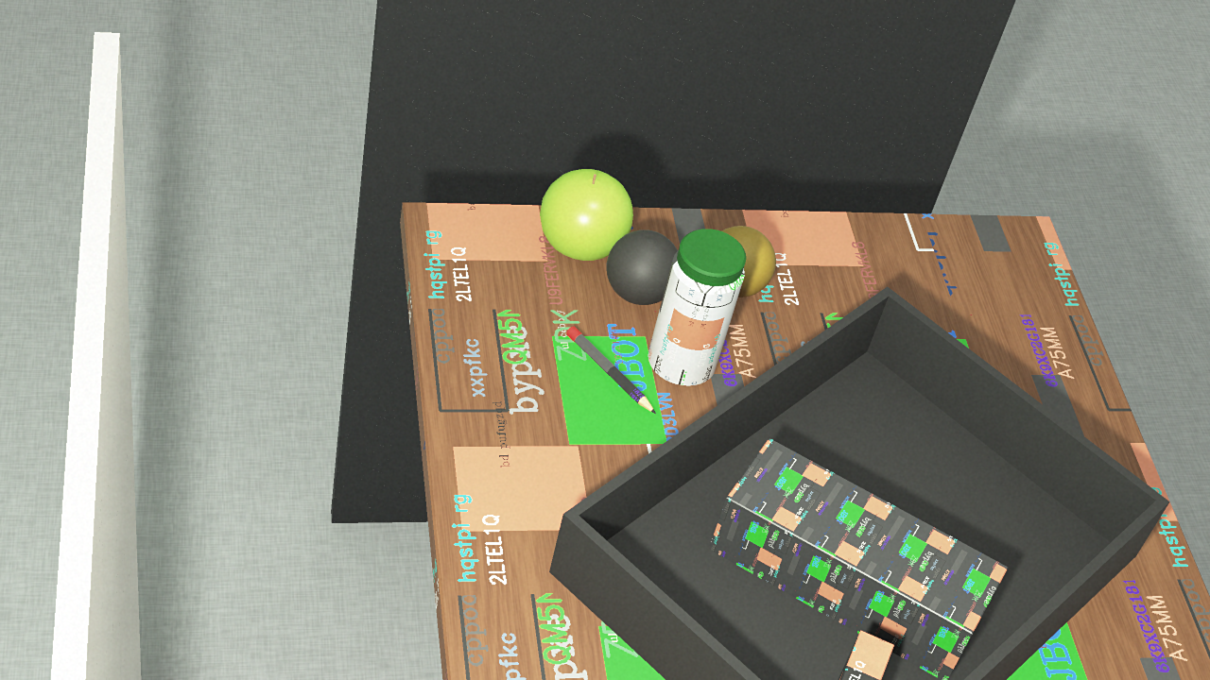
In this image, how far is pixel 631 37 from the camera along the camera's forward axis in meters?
1.924

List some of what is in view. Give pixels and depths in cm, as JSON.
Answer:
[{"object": "ball", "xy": [640, 266], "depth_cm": 162.7}, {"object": "pencil", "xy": [609, 368], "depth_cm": 160.5}]

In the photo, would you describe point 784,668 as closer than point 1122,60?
Yes

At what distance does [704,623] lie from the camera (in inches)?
57.00

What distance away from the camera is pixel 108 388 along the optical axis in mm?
1397

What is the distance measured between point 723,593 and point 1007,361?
1.314ft

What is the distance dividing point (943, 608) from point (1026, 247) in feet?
1.710

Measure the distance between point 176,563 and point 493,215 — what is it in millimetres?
888

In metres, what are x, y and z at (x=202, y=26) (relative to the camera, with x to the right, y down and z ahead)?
(-0.666, -0.519, 3.103)

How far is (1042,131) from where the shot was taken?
129.02 inches

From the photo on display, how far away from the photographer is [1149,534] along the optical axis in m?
1.542

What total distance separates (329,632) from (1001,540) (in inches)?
41.80

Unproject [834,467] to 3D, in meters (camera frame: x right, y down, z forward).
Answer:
(0.193, 0.107, 1.578)

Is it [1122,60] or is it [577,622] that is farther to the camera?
[1122,60]

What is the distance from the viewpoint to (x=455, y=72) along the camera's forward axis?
1.926 m

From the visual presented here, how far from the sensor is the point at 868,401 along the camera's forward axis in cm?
163.6

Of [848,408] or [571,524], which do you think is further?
[848,408]

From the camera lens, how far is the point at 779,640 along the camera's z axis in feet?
4.751
